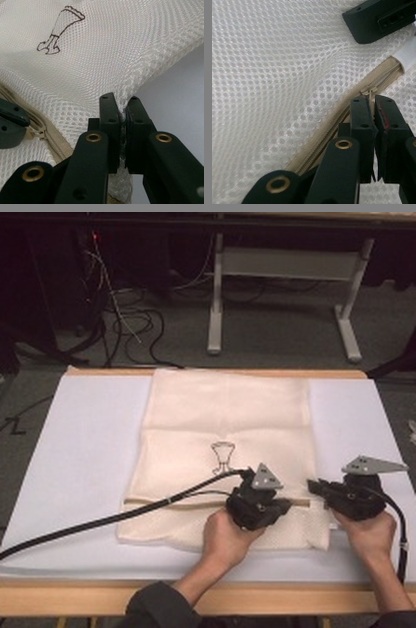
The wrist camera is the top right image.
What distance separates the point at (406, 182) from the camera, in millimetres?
66 millimetres
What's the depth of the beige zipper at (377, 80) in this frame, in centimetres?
13.2 centimetres
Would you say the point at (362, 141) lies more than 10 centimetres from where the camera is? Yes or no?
no
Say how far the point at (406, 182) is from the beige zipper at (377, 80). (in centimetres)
7.9 centimetres
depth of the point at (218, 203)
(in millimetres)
104 millimetres
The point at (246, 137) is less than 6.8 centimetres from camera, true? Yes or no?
no
